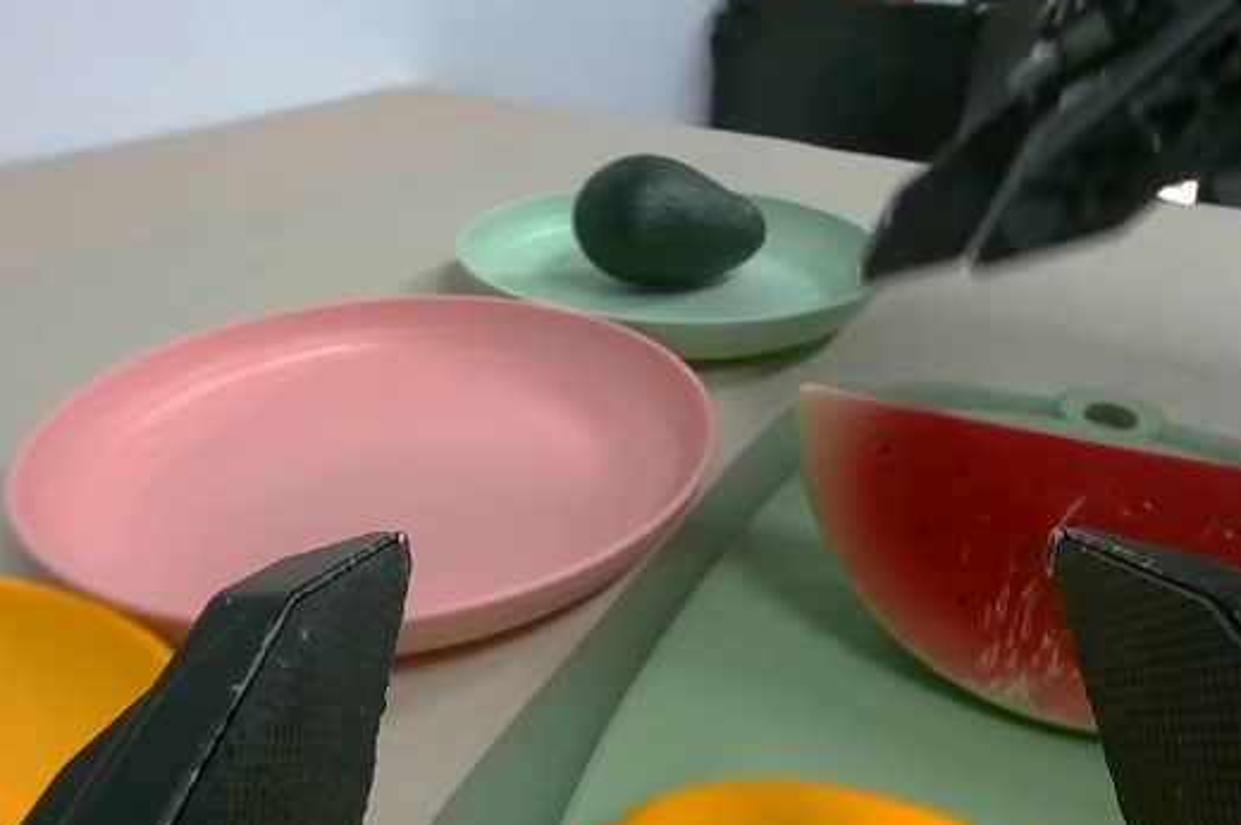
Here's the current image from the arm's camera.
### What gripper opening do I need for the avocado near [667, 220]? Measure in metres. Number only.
0.073

